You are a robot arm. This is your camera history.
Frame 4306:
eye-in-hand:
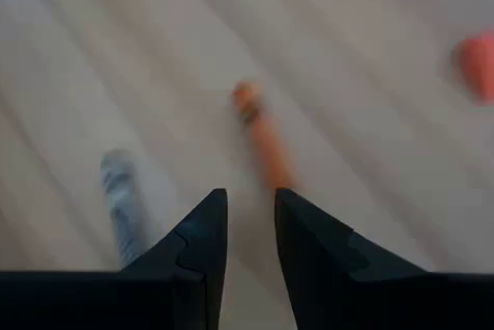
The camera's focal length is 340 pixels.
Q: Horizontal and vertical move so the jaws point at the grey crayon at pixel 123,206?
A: left: 4.7 cm / down: 1.1 cm
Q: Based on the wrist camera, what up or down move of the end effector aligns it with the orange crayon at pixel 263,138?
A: up: 1.3 cm
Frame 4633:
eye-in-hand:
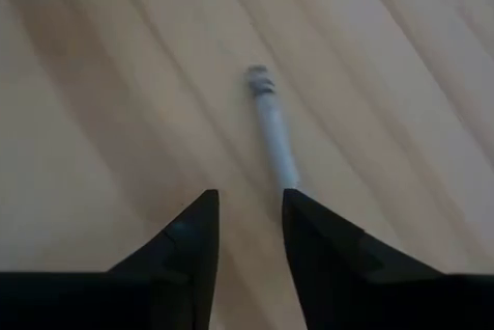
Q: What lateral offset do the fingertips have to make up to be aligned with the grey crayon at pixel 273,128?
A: right: 1.2 cm
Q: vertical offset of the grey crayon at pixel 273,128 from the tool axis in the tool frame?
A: up: 1.2 cm
